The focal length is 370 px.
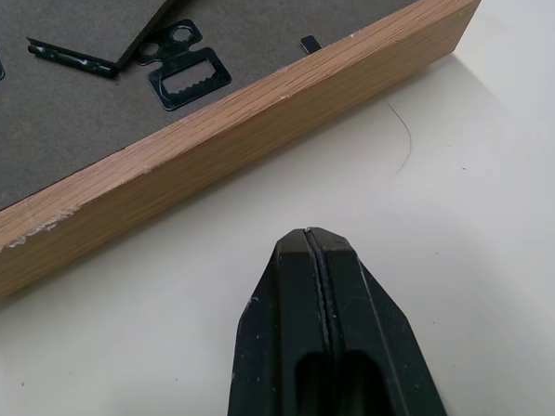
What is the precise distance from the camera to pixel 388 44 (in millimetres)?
110

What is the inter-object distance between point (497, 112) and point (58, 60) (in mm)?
152

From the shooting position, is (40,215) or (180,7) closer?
(40,215)

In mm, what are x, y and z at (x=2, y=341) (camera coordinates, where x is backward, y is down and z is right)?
(-104, 39, -80)

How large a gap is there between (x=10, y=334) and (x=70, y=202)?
0.154 ft

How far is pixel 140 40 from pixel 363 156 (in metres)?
0.085

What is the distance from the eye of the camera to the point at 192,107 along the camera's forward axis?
113 mm

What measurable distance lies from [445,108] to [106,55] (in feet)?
0.384

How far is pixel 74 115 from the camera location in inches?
4.41

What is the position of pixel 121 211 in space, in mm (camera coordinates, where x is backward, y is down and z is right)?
(-102, 1, -44)

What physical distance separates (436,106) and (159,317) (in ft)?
0.378

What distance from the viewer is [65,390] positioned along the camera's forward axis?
0.098 m

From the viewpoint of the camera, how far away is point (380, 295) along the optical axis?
0.067 metres

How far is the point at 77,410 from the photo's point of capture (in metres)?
0.096

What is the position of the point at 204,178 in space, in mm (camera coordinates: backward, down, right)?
(-111, -9, -22)

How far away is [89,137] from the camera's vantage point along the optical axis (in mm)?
108

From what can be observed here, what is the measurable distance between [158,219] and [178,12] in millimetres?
75

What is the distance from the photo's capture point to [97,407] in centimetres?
9.6

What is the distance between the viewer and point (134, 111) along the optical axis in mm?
112
